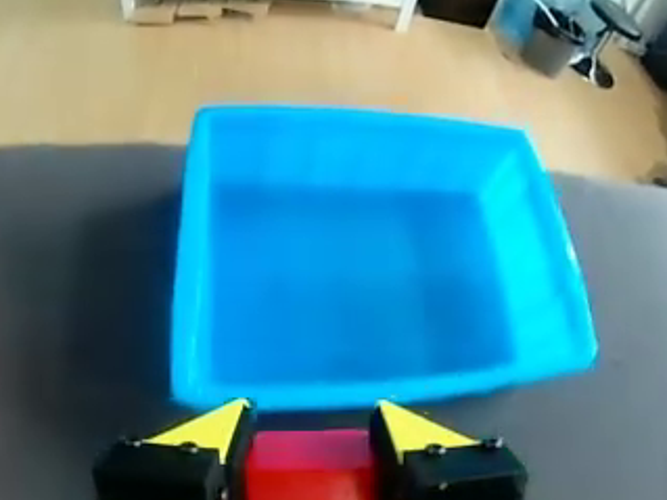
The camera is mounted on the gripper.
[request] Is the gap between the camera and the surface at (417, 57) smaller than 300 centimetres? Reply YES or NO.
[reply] YES
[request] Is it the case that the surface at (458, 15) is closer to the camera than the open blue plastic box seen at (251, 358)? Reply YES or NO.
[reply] NO
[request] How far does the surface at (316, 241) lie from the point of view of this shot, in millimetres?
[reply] I'd estimate 290 millimetres.
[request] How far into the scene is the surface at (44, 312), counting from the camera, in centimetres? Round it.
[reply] The camera is 24 centimetres from the surface at (44, 312).
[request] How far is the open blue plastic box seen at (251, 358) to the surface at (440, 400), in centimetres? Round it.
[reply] That's roughly 12 centimetres.
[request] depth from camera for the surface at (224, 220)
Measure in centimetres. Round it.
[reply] Roughly 28 centimetres.
